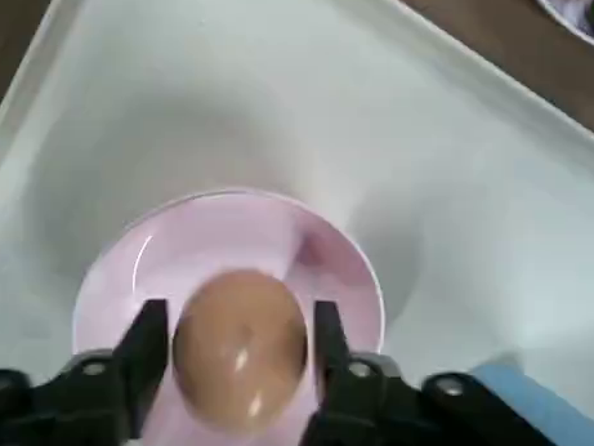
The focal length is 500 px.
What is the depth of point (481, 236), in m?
0.24
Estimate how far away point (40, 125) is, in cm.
20.7
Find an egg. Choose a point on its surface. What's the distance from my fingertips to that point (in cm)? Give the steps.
Where the fingertips would meet: at (242, 328), depth: about 15.6 cm
Egg: at (239, 342), depth: about 13.4 cm
Forward = object depth - fingertip depth = 13.4 - 15.6 = -2.2 cm
Right of the fingertips: about 0.0 cm
Down from the fingertips: about -0.3 cm
Total distance = sqrt(forward^2 + right^2 + down^2) = sqrt((-2.2)^2 + 0.0^2 + (-0.3)^2) = 2.2 cm
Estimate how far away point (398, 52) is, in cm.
21.8
